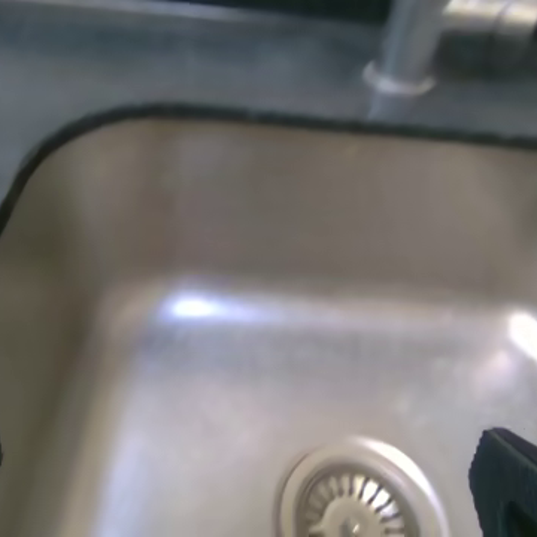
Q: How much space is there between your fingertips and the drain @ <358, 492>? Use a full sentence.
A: The gap from the gripper tips to the drain @ <358, 492> is around 289 millimeters.
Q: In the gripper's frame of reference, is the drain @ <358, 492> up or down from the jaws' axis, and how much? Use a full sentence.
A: The up/down move of the end effector in its own frame that lines it up with the drain @ <358, 492> is 224 millimeters down.
